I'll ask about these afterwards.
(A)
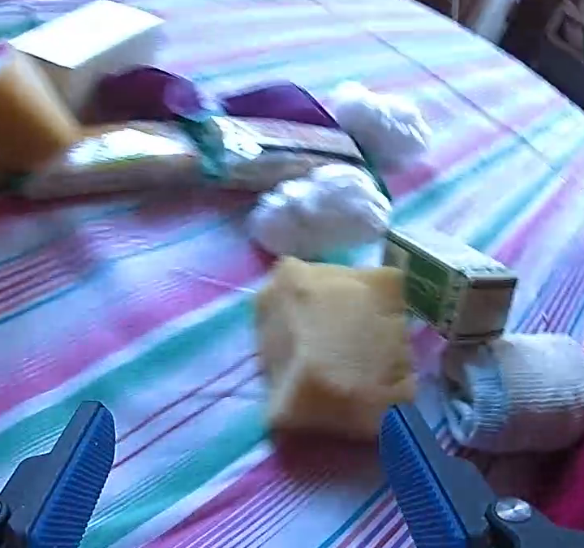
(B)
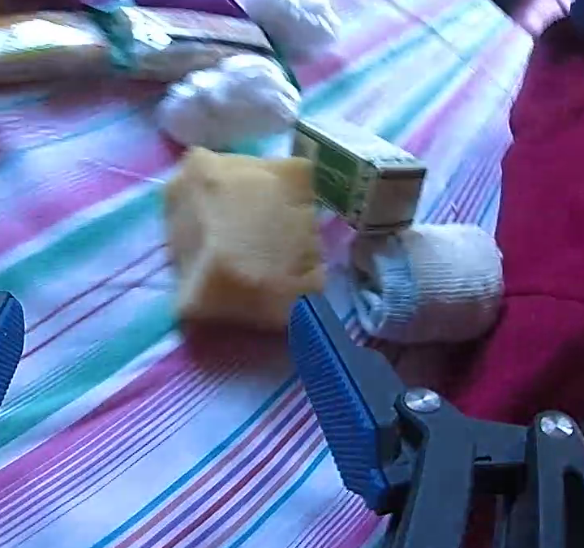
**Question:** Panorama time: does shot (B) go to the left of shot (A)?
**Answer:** no

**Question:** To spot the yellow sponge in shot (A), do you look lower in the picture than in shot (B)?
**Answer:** yes

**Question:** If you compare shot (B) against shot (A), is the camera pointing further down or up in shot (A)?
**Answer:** up

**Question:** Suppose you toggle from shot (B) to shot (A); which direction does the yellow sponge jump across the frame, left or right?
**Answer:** right

